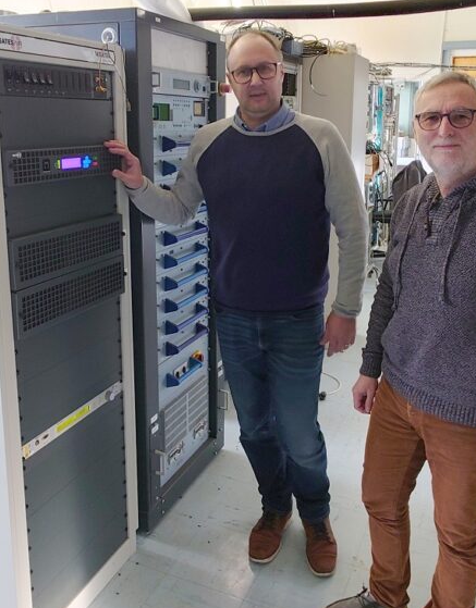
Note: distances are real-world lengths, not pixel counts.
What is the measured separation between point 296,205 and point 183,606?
1275mm

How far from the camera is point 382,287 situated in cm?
177

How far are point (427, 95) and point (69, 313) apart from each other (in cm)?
103

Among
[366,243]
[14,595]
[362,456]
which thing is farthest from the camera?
[362,456]

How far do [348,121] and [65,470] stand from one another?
3.02 meters

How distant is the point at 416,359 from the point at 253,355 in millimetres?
610

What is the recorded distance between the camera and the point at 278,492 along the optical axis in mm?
2296

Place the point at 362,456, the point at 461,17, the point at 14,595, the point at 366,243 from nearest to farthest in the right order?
the point at 14,595, the point at 366,243, the point at 362,456, the point at 461,17

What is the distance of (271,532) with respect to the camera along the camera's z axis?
7.43 feet

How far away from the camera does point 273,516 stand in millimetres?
2311

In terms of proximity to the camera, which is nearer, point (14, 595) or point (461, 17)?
point (14, 595)

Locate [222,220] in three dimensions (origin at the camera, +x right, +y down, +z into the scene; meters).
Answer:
(-0.05, -0.25, 1.97)

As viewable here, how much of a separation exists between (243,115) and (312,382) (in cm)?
82

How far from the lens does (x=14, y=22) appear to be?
2.11 meters

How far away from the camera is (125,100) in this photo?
1.97 m

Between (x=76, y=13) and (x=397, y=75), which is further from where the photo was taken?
(x=397, y=75)

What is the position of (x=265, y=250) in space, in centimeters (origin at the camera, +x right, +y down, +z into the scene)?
(8, -15, 192)

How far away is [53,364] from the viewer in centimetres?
173

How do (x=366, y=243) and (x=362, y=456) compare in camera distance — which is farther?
(x=362, y=456)

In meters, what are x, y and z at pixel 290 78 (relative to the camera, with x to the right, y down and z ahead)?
(0.31, -1.34, 4.02)

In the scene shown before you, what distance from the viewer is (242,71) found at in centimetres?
185

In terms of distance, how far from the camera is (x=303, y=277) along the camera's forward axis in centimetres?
194

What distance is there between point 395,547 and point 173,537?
87cm
